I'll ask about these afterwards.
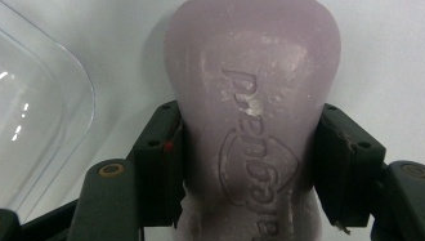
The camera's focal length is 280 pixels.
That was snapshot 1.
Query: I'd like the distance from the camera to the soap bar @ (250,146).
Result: ~7 centimetres.
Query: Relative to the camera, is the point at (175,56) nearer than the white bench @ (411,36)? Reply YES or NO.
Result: YES.
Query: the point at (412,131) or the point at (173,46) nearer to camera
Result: The point at (173,46).
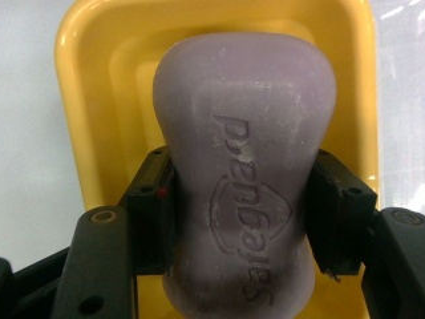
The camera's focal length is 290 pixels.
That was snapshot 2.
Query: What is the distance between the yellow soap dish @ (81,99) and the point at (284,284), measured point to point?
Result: ~8 centimetres.
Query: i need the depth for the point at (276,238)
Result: ~8 centimetres.
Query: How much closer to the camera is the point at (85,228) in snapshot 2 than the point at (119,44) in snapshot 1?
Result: 4 centimetres.
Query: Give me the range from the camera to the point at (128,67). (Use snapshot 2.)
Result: ~10 centimetres.
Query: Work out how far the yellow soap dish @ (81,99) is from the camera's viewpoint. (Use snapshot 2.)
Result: ~8 centimetres.
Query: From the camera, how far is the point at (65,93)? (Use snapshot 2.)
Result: ~8 centimetres.
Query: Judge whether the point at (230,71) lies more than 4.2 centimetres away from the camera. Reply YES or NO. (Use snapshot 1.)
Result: YES.
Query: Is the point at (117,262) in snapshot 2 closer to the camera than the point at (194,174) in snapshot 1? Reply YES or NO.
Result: YES.
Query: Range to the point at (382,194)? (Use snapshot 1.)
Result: ~7 centimetres.
